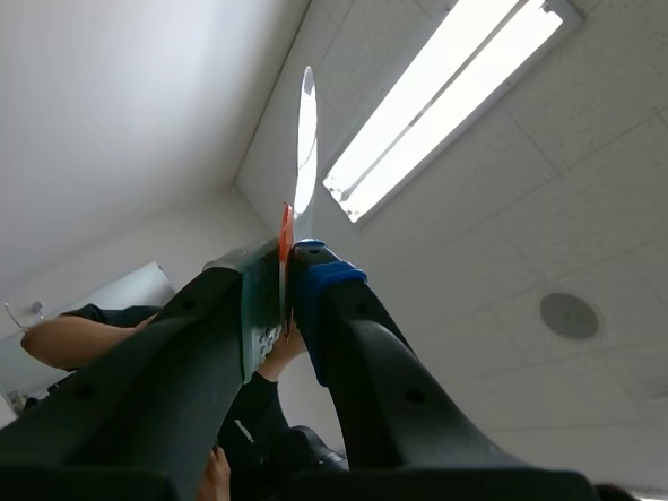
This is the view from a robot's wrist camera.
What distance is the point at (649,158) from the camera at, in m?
Approximately 1.014 m.
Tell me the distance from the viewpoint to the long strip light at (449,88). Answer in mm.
Approximately 1238 mm.
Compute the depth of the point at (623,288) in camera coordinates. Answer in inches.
Approximately 48.6 in.
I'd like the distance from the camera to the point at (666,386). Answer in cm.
Approximately 131.4 cm.
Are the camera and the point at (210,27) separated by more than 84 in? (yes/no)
No.
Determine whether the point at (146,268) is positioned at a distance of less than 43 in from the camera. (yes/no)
No.
